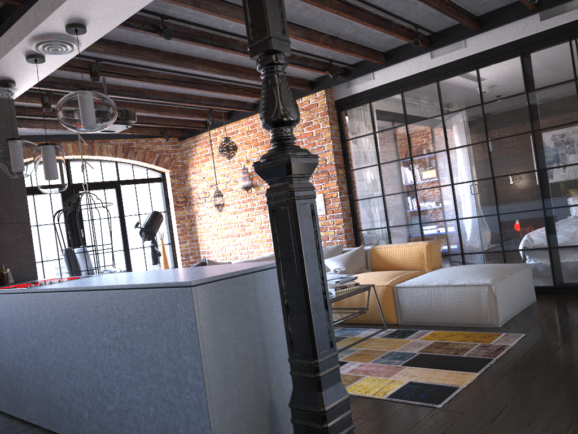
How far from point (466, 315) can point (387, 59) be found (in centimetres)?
293

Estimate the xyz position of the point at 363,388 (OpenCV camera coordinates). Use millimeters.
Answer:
(428, 970, 2890)

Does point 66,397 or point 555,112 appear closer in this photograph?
point 66,397

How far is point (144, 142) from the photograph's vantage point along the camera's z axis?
774 centimetres

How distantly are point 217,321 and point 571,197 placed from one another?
13.0 ft

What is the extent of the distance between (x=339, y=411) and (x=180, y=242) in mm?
6267

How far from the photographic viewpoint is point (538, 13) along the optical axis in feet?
15.2

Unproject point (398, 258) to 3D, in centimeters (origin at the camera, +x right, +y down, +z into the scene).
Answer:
(114, 40, 519)

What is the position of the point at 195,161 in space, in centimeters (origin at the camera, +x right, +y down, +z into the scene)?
(-147, -91, 783)

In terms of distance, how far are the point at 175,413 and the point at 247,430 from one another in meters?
0.31

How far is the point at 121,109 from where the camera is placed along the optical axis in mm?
4738

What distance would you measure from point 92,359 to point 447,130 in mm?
4231

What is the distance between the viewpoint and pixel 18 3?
10.3ft

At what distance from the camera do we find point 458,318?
4.04m

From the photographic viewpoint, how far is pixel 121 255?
43262mm

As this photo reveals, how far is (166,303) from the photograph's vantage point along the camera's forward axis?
6.67 feet

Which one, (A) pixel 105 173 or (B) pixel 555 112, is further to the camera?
(A) pixel 105 173

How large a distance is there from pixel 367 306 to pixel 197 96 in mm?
3430

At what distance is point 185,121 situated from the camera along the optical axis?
7.23 meters

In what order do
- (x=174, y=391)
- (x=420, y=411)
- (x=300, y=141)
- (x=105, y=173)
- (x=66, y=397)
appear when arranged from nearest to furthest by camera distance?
1. (x=174, y=391)
2. (x=420, y=411)
3. (x=66, y=397)
4. (x=300, y=141)
5. (x=105, y=173)

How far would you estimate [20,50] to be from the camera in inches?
132

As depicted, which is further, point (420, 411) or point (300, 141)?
point (300, 141)

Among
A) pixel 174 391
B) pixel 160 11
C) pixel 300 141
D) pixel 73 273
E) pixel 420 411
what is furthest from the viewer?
pixel 300 141
